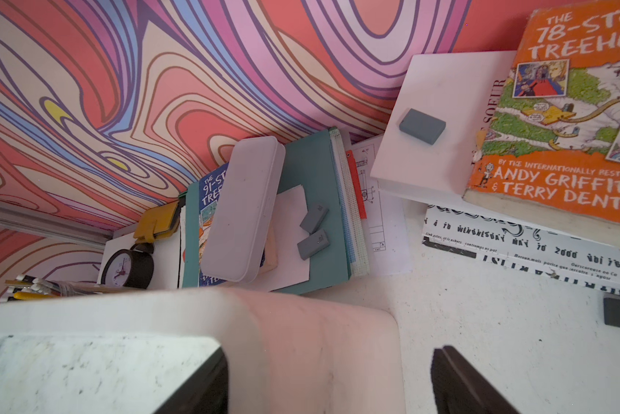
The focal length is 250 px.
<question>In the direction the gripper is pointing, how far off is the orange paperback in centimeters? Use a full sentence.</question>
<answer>To be level with the orange paperback, the gripper must still advance 13.1 cm.</answer>
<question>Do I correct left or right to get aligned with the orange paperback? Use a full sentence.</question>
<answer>To line up with the orange paperback, the gripper must shift right.</answer>
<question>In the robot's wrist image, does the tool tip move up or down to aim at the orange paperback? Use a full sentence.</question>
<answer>Going by the hand-eye camera, the hand must shift toward the orange paperback up.</answer>
